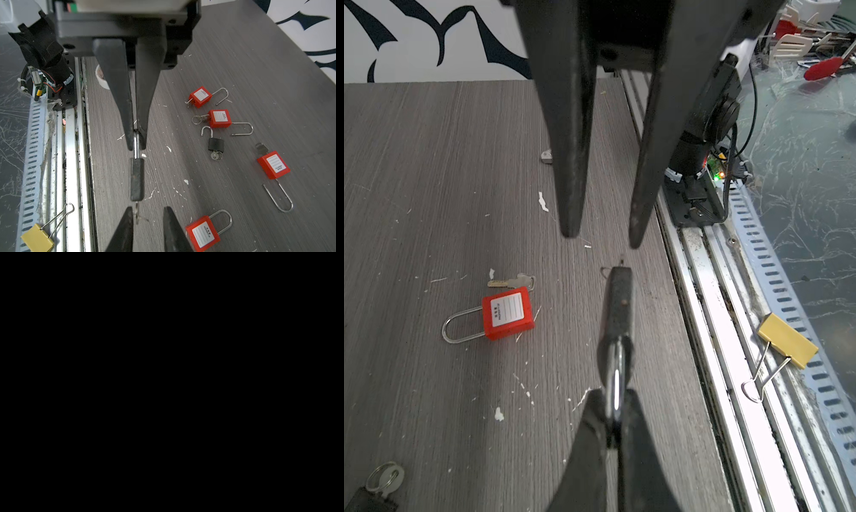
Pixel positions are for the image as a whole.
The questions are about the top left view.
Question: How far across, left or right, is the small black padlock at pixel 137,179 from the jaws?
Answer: Left 0.8 cm.

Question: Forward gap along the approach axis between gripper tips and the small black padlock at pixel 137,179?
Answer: Around 1.7 cm.

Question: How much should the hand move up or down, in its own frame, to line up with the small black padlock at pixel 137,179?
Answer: Up 1.2 cm.

